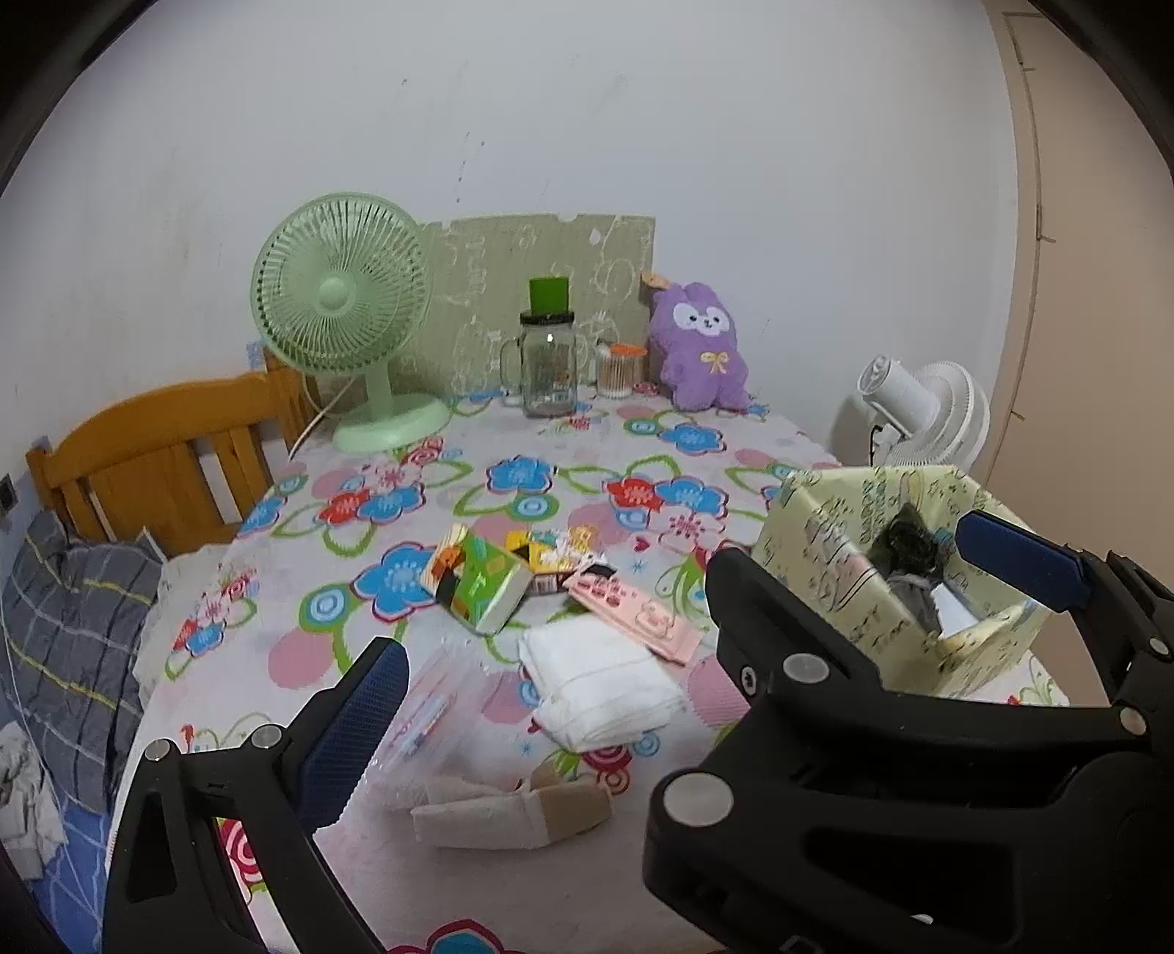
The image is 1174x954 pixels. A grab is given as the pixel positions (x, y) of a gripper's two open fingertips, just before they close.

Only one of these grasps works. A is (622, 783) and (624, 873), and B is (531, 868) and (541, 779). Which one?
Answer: B

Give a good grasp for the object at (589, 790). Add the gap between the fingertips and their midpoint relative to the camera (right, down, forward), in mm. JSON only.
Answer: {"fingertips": [[511, 870], [514, 774]], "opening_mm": 52, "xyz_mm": [-37, 146, 176]}

